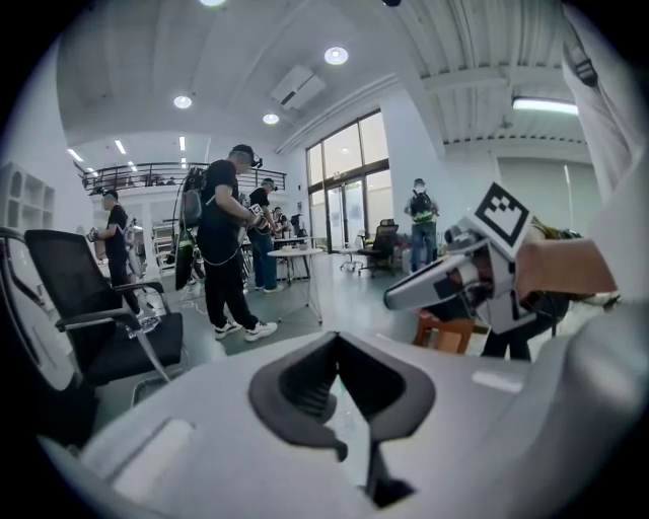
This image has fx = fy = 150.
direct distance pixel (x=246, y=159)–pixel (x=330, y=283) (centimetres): 200
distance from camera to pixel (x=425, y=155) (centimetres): 267
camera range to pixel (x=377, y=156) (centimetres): 363
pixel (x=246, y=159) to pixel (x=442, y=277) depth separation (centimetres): 91
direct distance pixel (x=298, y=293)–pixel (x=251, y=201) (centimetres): 142
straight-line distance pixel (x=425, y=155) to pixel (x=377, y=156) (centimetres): 134
